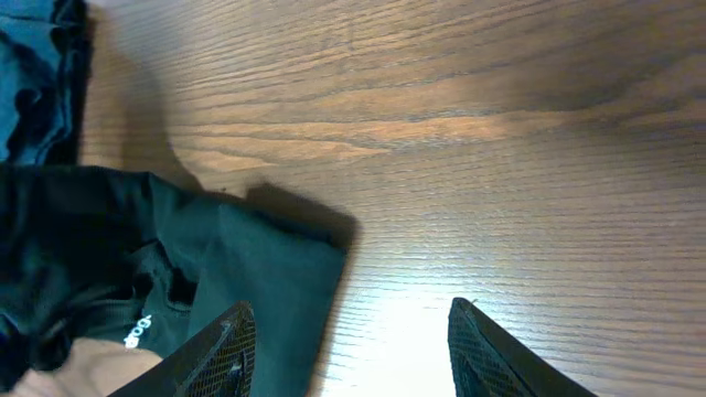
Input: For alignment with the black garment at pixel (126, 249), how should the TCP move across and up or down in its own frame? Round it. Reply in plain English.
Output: It's 0.20 m to the left and 0.10 m down in the gripper's frame.
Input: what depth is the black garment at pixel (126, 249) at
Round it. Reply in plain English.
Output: Roughly 0.31 m from the viewpoint.
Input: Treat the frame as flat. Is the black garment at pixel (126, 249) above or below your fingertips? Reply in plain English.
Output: The black garment at pixel (126, 249) appears above the fingertips in the frame.
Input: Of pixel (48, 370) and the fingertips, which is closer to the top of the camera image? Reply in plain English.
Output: The fingertips are nearer the top of the camera image than pixel (48, 370).
